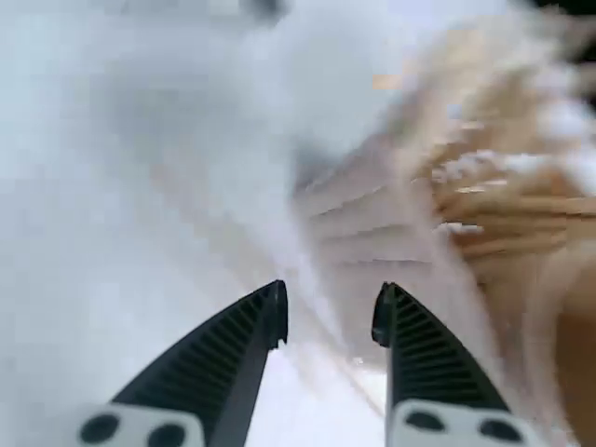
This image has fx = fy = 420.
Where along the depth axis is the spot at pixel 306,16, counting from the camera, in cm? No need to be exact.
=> 31
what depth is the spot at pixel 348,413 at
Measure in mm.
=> 287
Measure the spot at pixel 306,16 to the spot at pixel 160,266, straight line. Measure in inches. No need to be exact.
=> 8
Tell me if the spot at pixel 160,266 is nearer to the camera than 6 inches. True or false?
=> False.
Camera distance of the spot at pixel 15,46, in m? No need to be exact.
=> 0.25
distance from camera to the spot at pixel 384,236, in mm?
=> 208
